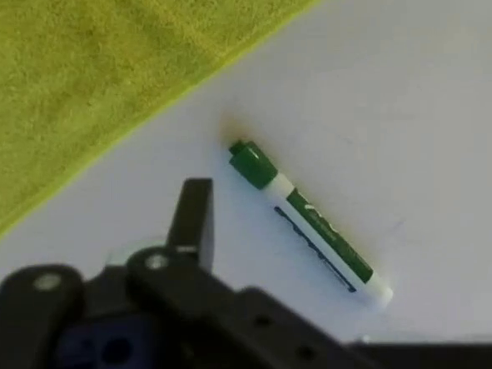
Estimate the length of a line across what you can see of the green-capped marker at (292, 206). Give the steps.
True size ≈ 12.5 cm
Opposite edges: (233, 143), (382, 302)
Size in pixels = √((382 − 233)² + (302 − 143)²) = 218 px
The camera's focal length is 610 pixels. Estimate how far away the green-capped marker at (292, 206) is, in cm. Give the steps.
Distance from the camera = focal length × true size / size in pixels = 610 × 12.5 / 218 = 35.0 cm
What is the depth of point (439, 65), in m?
0.337
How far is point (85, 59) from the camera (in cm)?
34.6
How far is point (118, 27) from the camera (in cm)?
34.2
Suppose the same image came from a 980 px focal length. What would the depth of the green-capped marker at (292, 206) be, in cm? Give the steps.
Distance from the camera = focal length × true size / size in pixels = 980 × 12.5 / 218 = 56.2 cm
